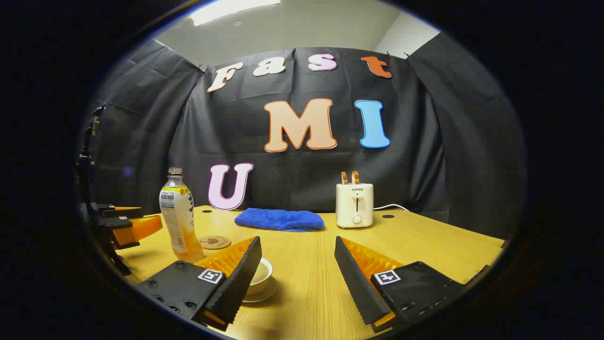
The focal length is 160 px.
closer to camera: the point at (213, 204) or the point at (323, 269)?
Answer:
point at (323, 269)
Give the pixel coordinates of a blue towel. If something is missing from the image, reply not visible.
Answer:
(279, 219)
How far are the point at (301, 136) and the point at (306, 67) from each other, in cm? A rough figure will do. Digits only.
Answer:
66
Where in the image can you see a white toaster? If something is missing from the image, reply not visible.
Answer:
(355, 206)
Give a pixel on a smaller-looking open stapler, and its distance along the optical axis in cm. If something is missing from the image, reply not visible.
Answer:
not visible
